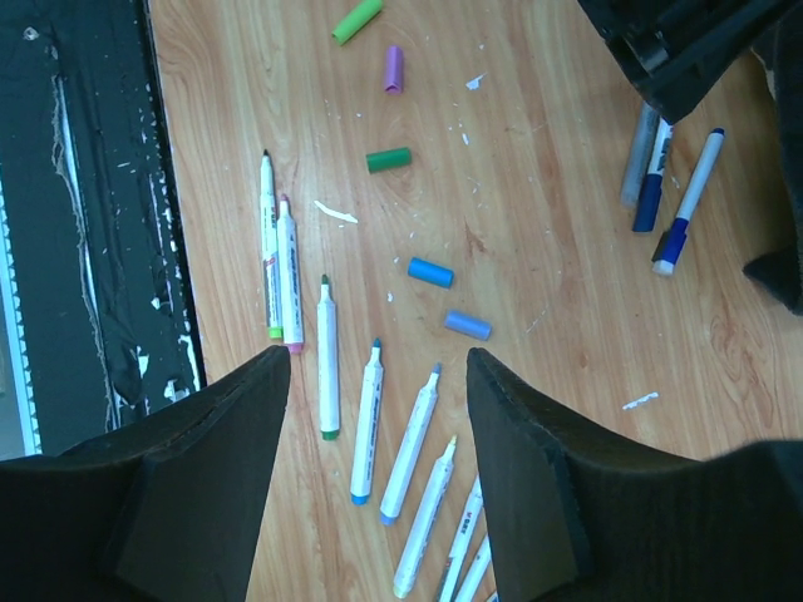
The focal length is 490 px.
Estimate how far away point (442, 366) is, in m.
0.339
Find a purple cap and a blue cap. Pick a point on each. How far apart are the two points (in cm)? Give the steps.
Purple cap: at (394, 63), depth ≈ 34.4 cm
Blue cap: at (422, 270), depth ≈ 33.5 cm
Gap in the image plane ≈ 14.8 cm
Depth gap = 34.4 − 33.5 = 0.9 cm
Distance = √(gap in the image plane² + depth gap²) = √(14.8² + 0.9²) = 14.8 cm
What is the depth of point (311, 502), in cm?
33.5
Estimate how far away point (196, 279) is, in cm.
34.7
